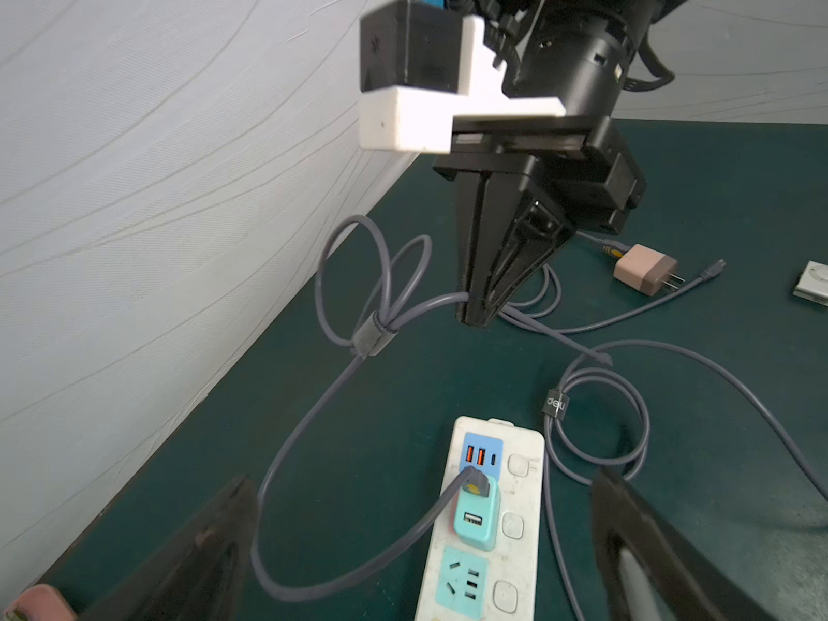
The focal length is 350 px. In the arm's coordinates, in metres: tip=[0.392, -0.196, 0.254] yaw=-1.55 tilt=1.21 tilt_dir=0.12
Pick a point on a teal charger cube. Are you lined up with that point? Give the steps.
Teal charger cube: pixel (477, 509)
Going straight down, the gripper lands at: (486, 579)
Error right in the image ~ 0.002 m
Error up in the image ~ 0.035 m
Image right, in the arm's axes = (cos(yaw), sin(yaw)) = (cos(-1.55), sin(-1.55)) = (0.021, -1.000)
Image up, in the arm's axes = (-sin(yaw), cos(yaw)) = (1.000, 0.021)
Move = error right * image right + error up * image up = 0.002 * (0.021, -1.000) + 0.035 * (1.000, 0.021) = (0.035, -0.001) m
Target = tip + move = (0.392, -0.196) + (0.035, -0.001) = (0.427, -0.197) m
Length of the move = sqrt(0.035**2 + (-0.001)**2) = 0.035 m
Lined up (within 0.02 m)? 0.035 >= 0.02, so no
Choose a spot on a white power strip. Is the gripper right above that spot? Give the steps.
White power strip: pixel (474, 585)
Going straight down, the gripper lands at: (486, 579)
Error right in the image ~ -0.010 m
Error up in the image ~ -0.003 m
Image right, in the arm's axes = (cos(yaw), sin(yaw)) = (cos(-1.55), sin(-1.55)) = (0.021, -1.000)
Image up, in the arm's axes = (-sin(yaw), cos(yaw)) = (1.000, 0.021)
Move = error right * image right + error up * image up = -0.010 * (0.021, -1.000) + (-0.003) * (1.000, 0.021) = (-0.003, 0.010) m
Target = tip + move = (0.392, -0.196) + (-0.003, 0.010) = (0.389, -0.186) m
Length of the move = sqrt((-0.003)**2 + 0.010**2) = 0.010 m
Lined up (within 0.02 m)? 0.010 < 0.02, so yes
